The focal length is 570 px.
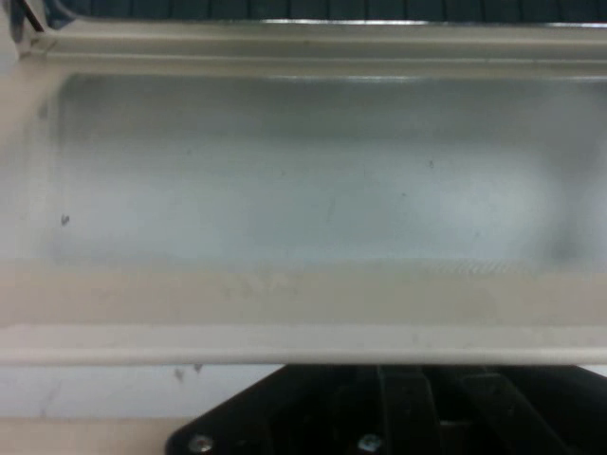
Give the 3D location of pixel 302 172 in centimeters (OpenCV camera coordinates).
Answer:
(-0.1, -3.4, 35.8)

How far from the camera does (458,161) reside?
0.363 meters

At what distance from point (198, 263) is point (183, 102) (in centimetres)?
10.9

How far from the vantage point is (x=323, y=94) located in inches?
14.79

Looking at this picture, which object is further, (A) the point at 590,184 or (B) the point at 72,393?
(A) the point at 590,184

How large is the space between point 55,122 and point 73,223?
69mm

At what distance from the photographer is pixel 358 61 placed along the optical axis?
0.371 m

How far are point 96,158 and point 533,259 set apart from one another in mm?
272

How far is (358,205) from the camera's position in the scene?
1.154 ft

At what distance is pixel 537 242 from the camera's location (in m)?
0.346

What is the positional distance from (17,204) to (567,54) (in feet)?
1.161

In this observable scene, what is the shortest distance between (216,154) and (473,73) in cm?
17.7

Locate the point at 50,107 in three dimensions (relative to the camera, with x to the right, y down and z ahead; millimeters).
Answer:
(-160, -76, 367)

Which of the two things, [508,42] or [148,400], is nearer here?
[148,400]

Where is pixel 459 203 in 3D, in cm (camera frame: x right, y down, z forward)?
(9.5, -1.4, 35.3)

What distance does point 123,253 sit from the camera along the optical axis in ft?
1.109

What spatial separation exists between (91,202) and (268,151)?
0.366 ft

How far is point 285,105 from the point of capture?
0.372 meters

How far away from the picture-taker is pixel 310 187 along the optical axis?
355 mm

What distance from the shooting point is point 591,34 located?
0.356 m
